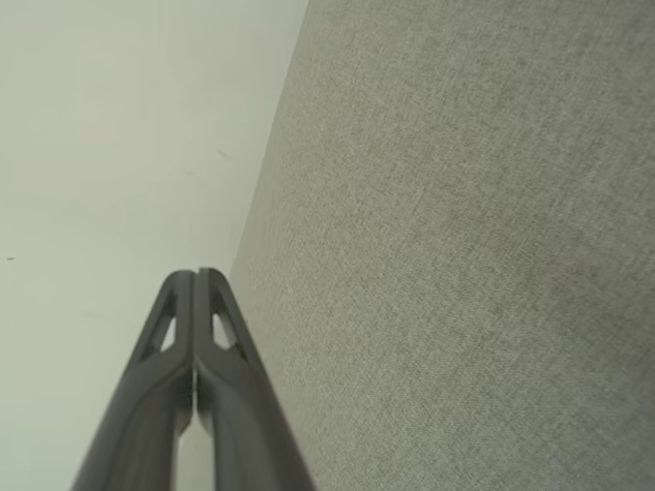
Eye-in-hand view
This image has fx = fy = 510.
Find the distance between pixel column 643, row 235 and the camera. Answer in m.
0.154 metres
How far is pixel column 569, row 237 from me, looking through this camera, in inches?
6.7 inches
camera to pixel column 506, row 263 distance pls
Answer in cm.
19.0 centimetres
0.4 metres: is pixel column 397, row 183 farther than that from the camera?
no
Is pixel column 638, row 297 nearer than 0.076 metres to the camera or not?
no
